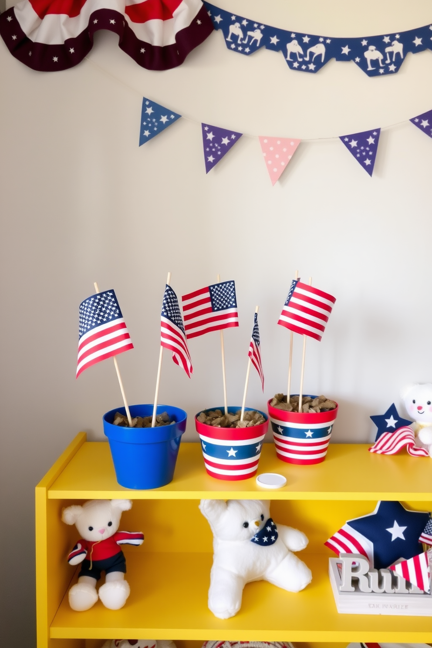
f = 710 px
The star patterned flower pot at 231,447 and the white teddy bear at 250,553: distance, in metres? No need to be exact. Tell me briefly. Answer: Straight line: 0.2 metres.
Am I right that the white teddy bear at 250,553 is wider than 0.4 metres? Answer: Nope.
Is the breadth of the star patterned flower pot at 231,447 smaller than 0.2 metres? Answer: Yep.
